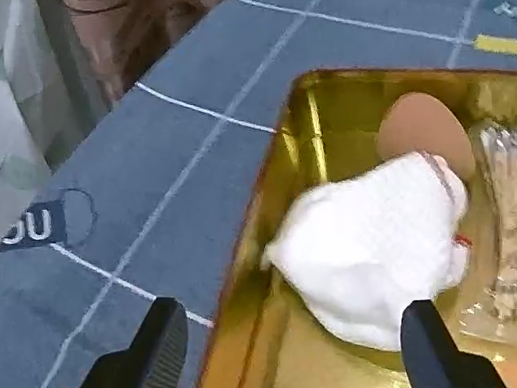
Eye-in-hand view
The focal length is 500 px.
In which direction, right or left, would the white cloth seen at (371,256) travel across the frame if it were taken away from the middle?
Right
If you stood in front of the camera, facing it, which way, right or left, would you turn your head to look straight at the white cloth seen at (371,256)?
Left
